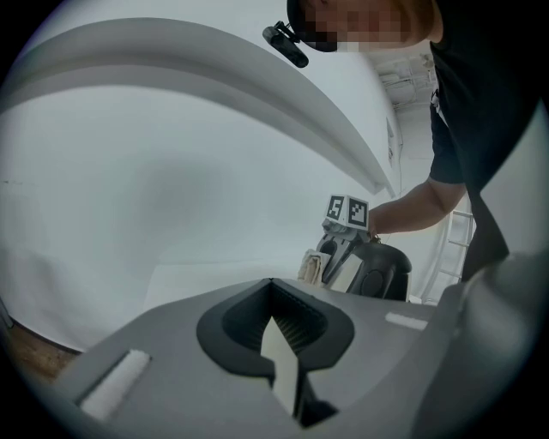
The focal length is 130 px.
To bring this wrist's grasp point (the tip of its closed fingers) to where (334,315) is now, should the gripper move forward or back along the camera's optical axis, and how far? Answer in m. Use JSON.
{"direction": "back", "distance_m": 0.053}

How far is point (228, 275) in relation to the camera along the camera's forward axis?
0.359 meters

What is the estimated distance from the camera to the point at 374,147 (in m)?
0.588

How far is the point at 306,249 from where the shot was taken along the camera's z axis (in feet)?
2.228

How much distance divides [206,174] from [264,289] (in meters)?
0.382

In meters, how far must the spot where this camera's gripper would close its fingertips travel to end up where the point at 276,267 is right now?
0.374

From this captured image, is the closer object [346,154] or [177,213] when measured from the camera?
[177,213]

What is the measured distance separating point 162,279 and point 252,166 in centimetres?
43.4

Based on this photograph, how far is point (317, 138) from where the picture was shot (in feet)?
1.766

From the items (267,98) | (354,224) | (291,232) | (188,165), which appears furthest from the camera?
(291,232)

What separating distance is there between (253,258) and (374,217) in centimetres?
43.6

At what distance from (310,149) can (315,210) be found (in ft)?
0.967

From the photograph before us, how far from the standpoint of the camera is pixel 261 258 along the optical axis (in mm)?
510

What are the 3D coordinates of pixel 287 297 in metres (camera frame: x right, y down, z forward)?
(0.009, 0.058, 0.084)

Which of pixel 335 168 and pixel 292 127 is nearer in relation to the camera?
pixel 292 127

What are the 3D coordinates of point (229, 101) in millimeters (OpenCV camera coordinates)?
(-148, -382, 325)

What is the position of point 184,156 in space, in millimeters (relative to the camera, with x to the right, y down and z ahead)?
(-265, -180, 311)

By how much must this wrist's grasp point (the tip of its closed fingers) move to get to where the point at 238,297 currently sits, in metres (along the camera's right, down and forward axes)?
(-0.032, -0.001, -0.034)

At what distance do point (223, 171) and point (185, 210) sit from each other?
171 mm

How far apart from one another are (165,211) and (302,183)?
52.4cm

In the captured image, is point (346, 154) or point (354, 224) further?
point (346, 154)

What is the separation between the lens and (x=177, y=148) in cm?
29.5

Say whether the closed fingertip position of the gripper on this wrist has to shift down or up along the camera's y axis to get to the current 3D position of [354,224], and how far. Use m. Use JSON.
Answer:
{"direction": "up", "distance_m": 0.040}

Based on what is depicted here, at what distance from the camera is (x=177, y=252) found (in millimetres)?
360

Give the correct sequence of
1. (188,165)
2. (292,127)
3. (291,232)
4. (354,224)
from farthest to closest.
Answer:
(291,232)
(292,127)
(188,165)
(354,224)

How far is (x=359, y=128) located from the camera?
48.0cm

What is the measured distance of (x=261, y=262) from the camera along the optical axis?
18.60 inches
